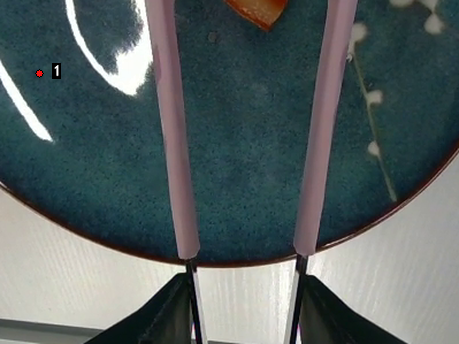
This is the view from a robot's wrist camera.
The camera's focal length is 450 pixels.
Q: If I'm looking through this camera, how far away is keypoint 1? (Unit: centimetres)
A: 17.7
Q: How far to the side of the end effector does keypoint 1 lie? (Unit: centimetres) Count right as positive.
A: -8.2
